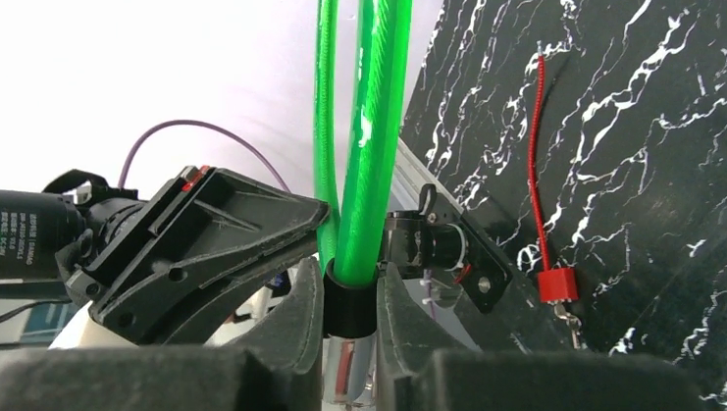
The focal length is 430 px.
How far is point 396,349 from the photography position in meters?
0.08

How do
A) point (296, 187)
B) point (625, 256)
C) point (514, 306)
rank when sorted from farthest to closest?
point (296, 187) → point (514, 306) → point (625, 256)

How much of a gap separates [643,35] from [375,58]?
391 mm

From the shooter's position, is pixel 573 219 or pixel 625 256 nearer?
pixel 625 256

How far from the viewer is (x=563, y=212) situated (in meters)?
0.44

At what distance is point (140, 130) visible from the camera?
0.68 m

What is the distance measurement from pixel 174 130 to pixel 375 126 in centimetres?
67.6

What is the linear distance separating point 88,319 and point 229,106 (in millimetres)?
542

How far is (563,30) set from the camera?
461 millimetres

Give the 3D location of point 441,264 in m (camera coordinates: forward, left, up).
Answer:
(0.555, -0.101, -0.077)

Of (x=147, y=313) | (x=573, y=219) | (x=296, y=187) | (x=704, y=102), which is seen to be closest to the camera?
(x=147, y=313)

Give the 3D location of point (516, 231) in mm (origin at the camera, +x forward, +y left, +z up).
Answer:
(501, -180, -31)

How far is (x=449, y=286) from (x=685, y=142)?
1.126ft

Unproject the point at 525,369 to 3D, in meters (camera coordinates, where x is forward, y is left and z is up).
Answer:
(0.034, -0.013, -0.013)

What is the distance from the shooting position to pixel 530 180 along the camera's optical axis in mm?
484

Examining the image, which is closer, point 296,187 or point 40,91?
point 40,91

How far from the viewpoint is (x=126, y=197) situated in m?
0.33

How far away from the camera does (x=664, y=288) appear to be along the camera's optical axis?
0.35m

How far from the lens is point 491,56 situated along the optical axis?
56.6 centimetres

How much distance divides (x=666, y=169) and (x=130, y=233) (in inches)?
15.75

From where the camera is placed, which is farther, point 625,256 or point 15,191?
point 625,256

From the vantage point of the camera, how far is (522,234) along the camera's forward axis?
19.38 inches

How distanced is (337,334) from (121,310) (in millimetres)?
136
